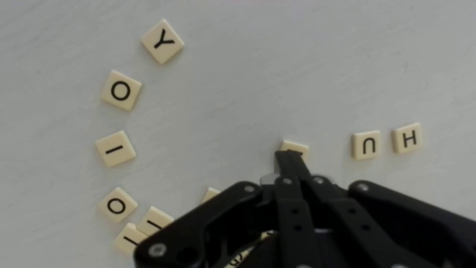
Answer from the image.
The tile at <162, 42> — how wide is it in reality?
About 1.9 cm
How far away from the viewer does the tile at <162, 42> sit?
About 15.9 cm
